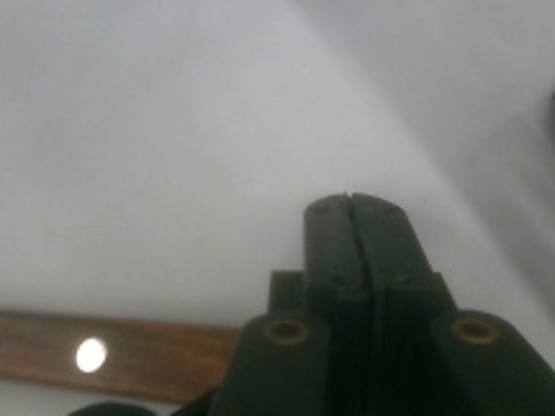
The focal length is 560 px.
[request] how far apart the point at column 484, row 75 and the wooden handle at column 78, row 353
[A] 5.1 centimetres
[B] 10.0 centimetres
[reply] [B]
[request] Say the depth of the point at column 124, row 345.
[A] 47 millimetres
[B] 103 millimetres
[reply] [B]
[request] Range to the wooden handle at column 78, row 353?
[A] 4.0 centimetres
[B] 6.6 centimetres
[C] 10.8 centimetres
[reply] [C]
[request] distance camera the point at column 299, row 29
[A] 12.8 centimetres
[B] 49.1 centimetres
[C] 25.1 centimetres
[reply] [A]
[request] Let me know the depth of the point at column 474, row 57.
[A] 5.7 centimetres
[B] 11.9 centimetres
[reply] [B]
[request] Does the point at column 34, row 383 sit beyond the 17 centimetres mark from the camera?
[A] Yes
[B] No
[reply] [B]
